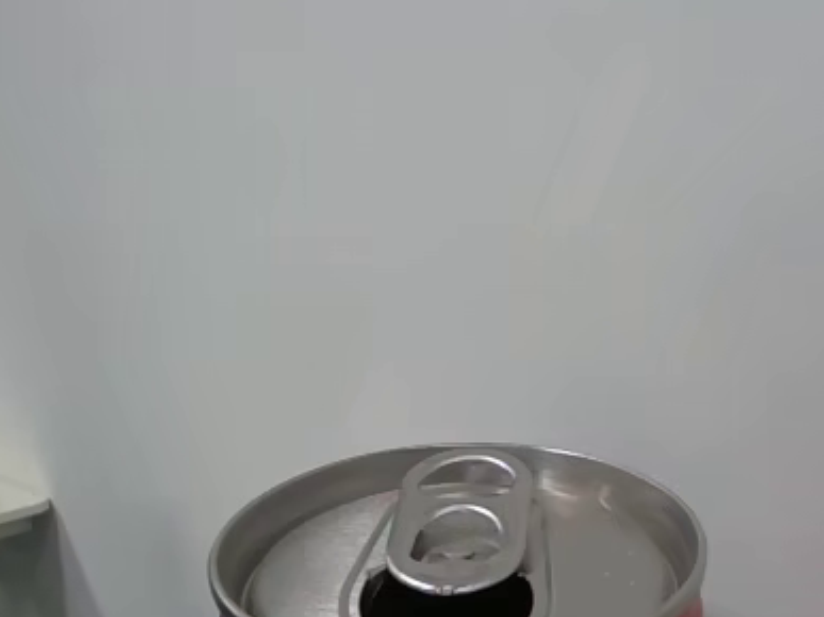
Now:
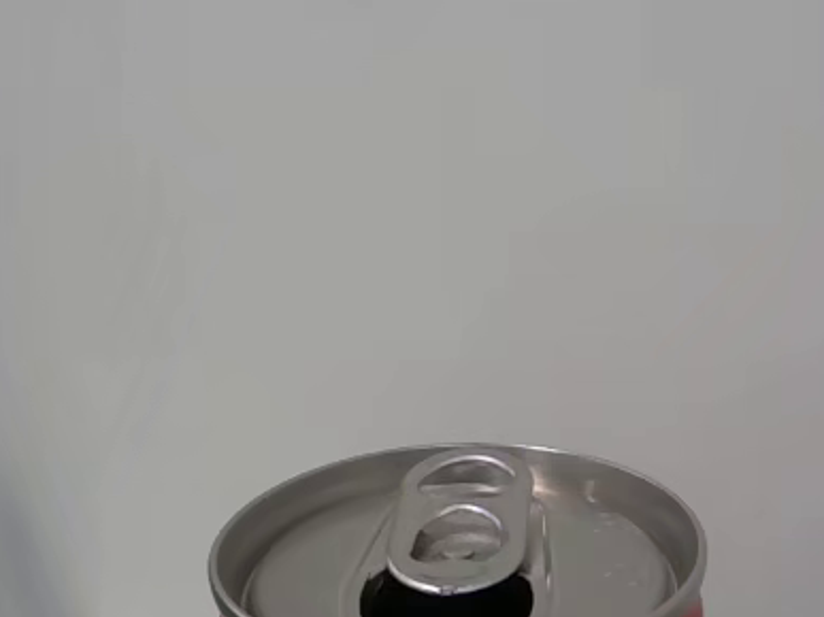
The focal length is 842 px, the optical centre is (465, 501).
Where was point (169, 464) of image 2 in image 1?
[322, 452]
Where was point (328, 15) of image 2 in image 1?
[431, 163]
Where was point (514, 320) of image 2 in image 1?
[546, 310]
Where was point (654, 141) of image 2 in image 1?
[604, 212]
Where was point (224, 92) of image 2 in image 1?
[365, 207]
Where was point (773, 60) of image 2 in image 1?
[649, 173]
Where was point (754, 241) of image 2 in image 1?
[653, 253]
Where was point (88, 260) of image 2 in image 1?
[258, 323]
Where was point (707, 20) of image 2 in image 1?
[620, 157]
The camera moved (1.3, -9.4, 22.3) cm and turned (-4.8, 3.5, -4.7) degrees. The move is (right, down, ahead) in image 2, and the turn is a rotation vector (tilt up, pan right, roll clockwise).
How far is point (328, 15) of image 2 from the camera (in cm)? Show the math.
In image 1: (431, 163)
Lens distortion: small
With the camera's turn undone = (431, 163) rotated by (4.8, -3.5, 4.7) degrees = (409, 73)
Shift in x = 409 − 328 = 81 px
Pixels from centre = 409 − 465 = -56 px
Depth = (focal length × move right − pixels from centre × move ahead) ÷ shift = (842 × 1.3 − (-56) × 22.3) ÷ 81 = (1094.6 − (-1248.8)) ÷ 81 = 2343.4 ÷ 81 = 28.9 cm
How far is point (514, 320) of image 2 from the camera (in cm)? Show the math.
In image 1: (546, 310)
Lens distortion: small
With the camera's turn undone = (546, 310) rotated by (4.8, -3.5, 4.7) degrees = (514, 241)
Shift in y = 241 − 320 = -79 px
Pixels from centre = 241 − 501 = -260 px
Depth = (focal length × move down − pixels from centre × move ahead) ÷ shift = (842 × (-9.4) − (-260) × 22.3) ÷ (-79) = (-7914.8 − (-5798)) ÷ (-79) = -2116.8 ÷ (-79) = 26.8 cm
